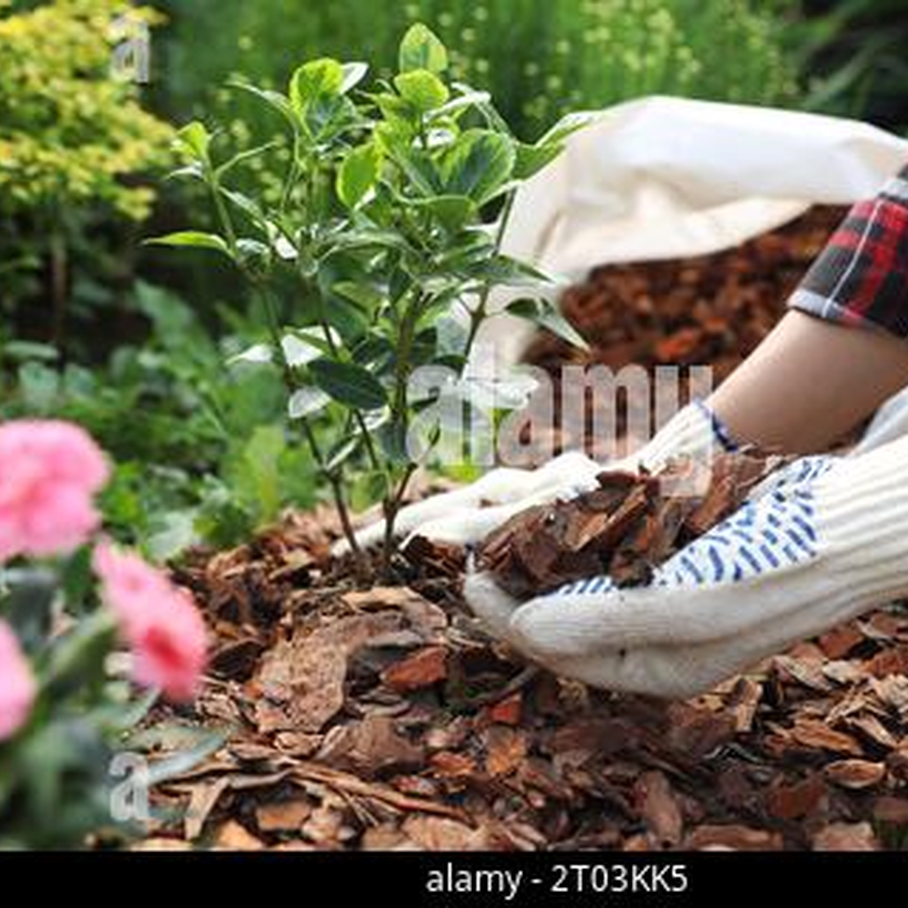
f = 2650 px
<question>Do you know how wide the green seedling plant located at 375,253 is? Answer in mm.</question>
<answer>175 mm</answer>
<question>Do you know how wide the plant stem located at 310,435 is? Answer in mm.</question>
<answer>4 mm</answer>
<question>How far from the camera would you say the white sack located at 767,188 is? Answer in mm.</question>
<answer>1619 mm</answer>
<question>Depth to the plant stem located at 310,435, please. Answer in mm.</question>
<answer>1214 mm</answer>
